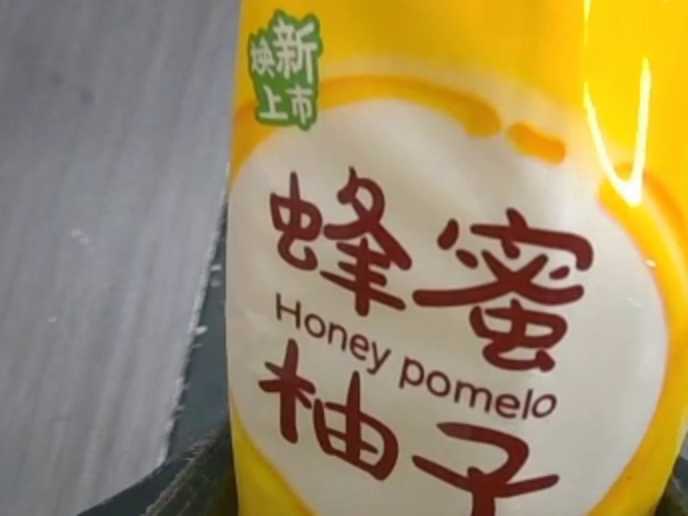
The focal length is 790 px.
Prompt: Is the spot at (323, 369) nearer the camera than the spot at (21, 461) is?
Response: yep

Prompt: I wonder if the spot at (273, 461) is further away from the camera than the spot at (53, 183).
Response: nope

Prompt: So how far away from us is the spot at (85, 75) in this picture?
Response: It's 0.375 m away.

